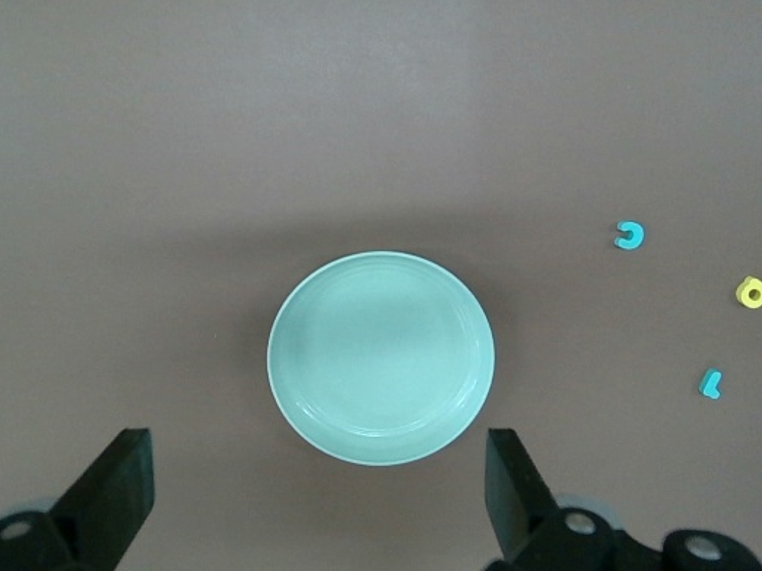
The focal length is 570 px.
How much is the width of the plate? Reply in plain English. The width of the plate is 196 mm.
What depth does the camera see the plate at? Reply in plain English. The range from the camera to the plate is 511 mm.
